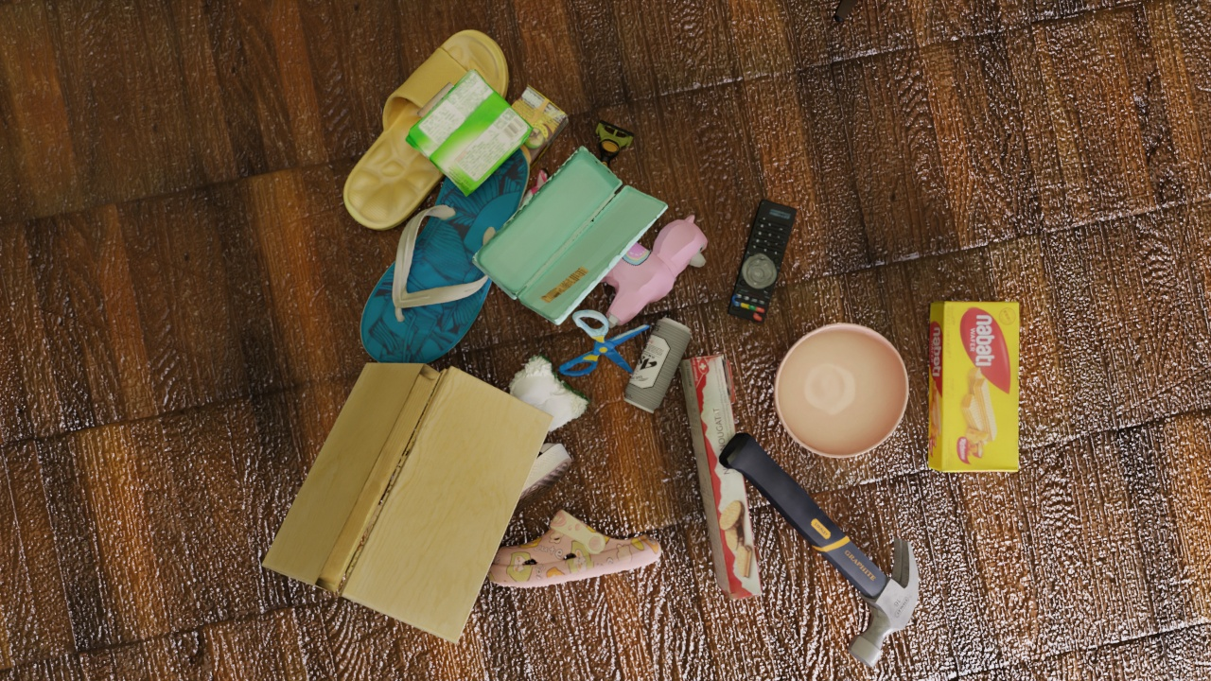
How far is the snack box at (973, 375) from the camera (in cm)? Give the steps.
Edges: (973, 302), (973, 471)
Physical size parallel to the image plane ≈ 19.9 cm
Size in pixels = 471 - 302 = 169 px
Focal length ≈ 870 px
Distance from the camera = focal length * physical size / size in pixels = 870 * 19.9 / 169 = 102.4 cm
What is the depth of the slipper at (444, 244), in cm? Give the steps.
Edges: (517, 151), (409, 362)
Physical size parallel to the image plane ≈ 26.7 cm
Size in pixels = sqrt((517 - 409)^2 + (362 - 151)^2) = 237 px
Distance from the camera = focal length * physical size / size in pixels = 870 * 26.7 / 237 = 98.0 cm
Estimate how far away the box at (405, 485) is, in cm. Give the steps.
Edges: (461, 371), (359, 604)
Physical size parallel to the image plane ≈ 26.4 cm
Size in pixels = sqrt((461 - 359)^2 + (604 - 371)^2) = 254 px
Distance from the camera = focal length * physical size / size in pixels = 870 * 26.4 / 254 = 90.4 cm
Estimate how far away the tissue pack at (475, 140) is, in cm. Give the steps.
Edges: (504, 98), (436, 167)
Physical size parallel to the image plane ≈ 10.5 cm
Size in pixels = sqrt((504 - 436)^2 + (167 - 98)^2) = 97 px
Distance from the camera = focal length * physical size / size in pixels = 870 * 10.5 / 97 = 94.2 cm
